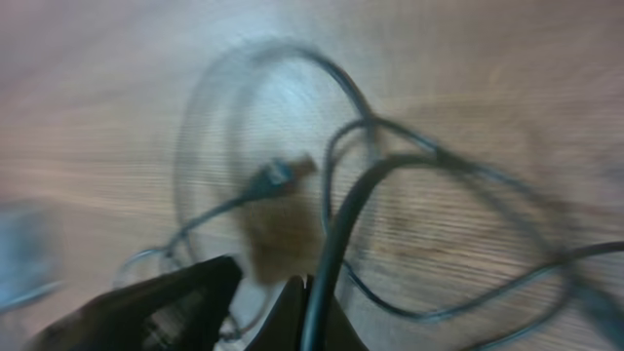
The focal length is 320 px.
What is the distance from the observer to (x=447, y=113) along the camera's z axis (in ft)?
0.462

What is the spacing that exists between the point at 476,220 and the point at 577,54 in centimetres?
7.5

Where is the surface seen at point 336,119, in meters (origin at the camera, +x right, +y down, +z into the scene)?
(0.015, -0.029, 0.169)

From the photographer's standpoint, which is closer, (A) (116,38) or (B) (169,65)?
(B) (169,65)

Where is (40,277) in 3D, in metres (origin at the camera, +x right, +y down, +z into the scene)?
(-0.389, 0.149, 0.453)

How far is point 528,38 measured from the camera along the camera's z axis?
0.396 feet

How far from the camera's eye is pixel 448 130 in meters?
0.142

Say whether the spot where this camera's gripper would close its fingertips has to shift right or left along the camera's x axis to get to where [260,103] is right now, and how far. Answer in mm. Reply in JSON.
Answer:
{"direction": "left", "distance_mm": 29}

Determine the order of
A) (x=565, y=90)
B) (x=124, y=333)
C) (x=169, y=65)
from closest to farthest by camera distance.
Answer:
(x=565, y=90) → (x=124, y=333) → (x=169, y=65)

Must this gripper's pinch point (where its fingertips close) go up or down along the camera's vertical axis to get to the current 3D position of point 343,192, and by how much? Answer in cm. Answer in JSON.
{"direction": "up", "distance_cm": 2.5}

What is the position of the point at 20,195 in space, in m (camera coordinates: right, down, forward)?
(-0.392, 0.028, 0.427)

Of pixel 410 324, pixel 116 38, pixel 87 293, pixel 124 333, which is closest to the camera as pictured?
pixel 124 333

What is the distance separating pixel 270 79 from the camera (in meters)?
0.184

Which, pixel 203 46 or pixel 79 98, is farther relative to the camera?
pixel 79 98

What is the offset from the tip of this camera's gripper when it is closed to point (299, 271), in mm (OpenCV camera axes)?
(-6, 27, 108)

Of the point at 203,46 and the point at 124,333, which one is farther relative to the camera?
the point at 203,46

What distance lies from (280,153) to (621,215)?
0.156m

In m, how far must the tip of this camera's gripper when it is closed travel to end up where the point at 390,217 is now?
0.083

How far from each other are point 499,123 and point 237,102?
0.476ft

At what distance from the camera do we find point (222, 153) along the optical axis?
0.217 metres

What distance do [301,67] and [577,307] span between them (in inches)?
6.62

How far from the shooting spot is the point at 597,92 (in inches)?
4.50

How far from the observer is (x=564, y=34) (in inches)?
4.55

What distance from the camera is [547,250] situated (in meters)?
0.132

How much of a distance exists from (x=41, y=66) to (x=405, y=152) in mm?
377

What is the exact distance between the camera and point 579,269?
5.03 inches

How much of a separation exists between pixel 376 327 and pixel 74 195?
1.132 feet
